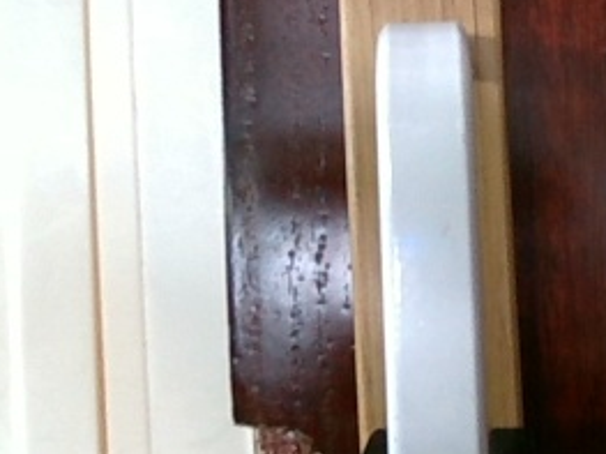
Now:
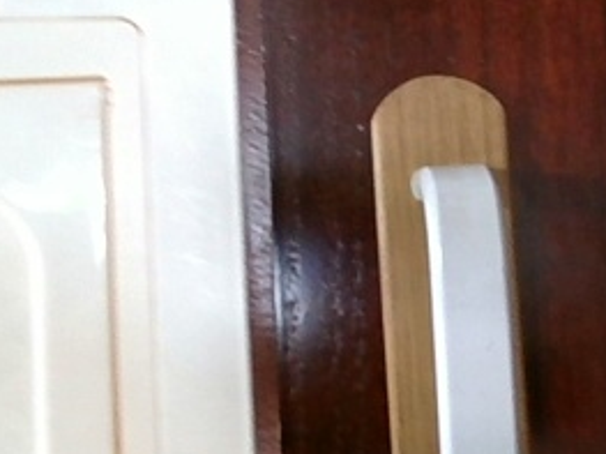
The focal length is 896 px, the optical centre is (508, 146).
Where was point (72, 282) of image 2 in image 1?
[50, 192]
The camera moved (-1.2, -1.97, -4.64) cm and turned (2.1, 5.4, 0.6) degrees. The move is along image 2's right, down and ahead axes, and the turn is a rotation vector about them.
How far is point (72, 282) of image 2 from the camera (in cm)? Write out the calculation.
Match in image 1: (50, 192)
Lens distortion: small
Corrected for the turn = (50, 192) rotated by (-2.1, -5.4, -0.6) degrees = (-63, 234)
Shift in x = -63 - 72 = -135 px
Pixels from centre = -63 - 508 = -571 px
Depth = (focal length * move right - pixels from centre * move ahead) / shift = (896 * (-1.2) - (-571) * (-4.64)) / (-135) = (-1075.2 - 2649.44) / (-135) = -3724.64 / (-135) = 27.6 cm
